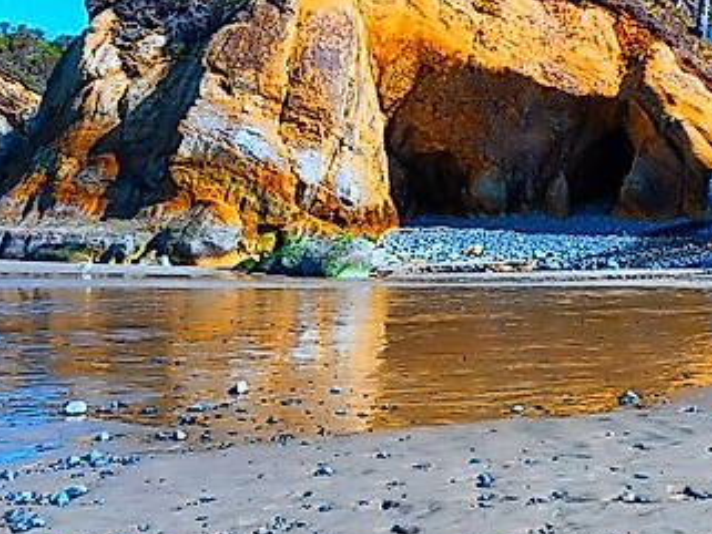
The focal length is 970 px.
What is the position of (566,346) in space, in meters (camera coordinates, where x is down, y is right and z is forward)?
(0.79, 2.12, 9.66)

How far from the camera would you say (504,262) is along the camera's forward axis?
22.8 meters

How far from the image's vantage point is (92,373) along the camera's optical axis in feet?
28.5

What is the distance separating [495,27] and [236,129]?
1100 centimetres

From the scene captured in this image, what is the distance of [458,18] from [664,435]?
27.2 metres

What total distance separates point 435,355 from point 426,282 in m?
9.86

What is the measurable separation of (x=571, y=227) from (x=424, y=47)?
7.55 meters

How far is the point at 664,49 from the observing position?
1284 inches

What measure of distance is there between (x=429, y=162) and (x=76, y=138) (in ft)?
42.9

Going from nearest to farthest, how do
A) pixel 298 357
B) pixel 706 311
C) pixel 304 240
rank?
pixel 298 357
pixel 706 311
pixel 304 240

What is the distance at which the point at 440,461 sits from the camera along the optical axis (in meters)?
5.22

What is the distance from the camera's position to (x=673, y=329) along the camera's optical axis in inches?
428

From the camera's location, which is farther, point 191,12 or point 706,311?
point 191,12

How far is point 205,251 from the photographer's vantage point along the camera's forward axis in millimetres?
23124

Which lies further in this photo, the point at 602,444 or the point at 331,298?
the point at 331,298

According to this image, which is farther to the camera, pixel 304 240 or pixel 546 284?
pixel 304 240

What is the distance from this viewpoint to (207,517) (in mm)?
4479

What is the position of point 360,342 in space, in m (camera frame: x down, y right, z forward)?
(0.77, 0.08, 10.43)

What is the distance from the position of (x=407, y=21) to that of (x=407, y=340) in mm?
21763

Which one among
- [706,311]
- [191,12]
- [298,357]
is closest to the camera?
[298,357]

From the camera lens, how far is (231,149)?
24974 millimetres

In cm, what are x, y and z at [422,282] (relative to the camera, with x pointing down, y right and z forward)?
(27, 135, 1918)

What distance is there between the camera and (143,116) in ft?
88.7
